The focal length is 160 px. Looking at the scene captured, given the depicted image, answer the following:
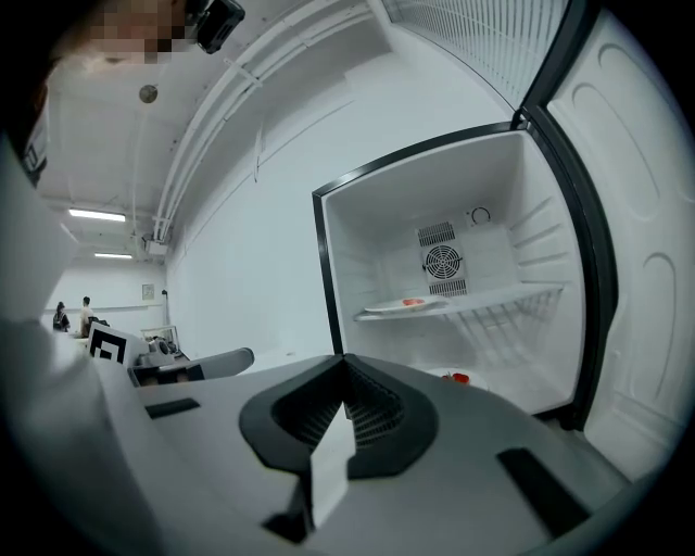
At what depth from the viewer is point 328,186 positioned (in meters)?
0.287

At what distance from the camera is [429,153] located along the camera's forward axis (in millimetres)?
199

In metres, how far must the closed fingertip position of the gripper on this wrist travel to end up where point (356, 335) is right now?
0.200

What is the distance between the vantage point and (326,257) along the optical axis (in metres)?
0.286

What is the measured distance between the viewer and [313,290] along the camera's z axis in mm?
801

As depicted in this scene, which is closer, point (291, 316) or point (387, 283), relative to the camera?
point (387, 283)

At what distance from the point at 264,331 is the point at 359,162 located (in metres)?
1.149

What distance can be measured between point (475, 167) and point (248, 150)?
1924 mm

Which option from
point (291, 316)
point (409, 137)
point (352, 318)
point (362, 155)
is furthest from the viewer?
point (291, 316)

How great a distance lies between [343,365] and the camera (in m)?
0.097

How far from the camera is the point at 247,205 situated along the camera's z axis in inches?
45.97

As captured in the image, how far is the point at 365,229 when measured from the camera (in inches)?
16.61

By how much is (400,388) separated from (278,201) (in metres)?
1.142

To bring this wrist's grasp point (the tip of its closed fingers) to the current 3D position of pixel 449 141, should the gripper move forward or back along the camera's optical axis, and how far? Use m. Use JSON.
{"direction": "forward", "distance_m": 0.075}

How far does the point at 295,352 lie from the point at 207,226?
2025 millimetres

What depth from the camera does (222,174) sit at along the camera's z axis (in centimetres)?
152.6

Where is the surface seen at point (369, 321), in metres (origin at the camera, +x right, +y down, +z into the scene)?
(0.049, 0.102, 0.352)

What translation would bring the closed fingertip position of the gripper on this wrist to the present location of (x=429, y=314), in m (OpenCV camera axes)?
(0.133, 0.007, 0.128)

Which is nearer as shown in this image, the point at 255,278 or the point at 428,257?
the point at 428,257

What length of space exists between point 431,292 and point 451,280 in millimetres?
56

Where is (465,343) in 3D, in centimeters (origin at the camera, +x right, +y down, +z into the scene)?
(29.1, 16.8, 33.9)

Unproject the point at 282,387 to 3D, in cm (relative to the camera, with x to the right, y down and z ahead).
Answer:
(-2.9, 5.0, 6.3)

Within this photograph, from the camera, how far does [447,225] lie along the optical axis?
1.200 ft

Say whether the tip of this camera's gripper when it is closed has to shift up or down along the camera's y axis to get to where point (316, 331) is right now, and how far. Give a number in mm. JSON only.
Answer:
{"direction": "down", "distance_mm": 228}

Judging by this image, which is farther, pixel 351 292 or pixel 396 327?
pixel 396 327

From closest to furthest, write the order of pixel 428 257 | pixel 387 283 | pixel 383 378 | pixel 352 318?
pixel 383 378 < pixel 352 318 < pixel 428 257 < pixel 387 283

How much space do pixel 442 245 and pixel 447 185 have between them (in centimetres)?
15.1
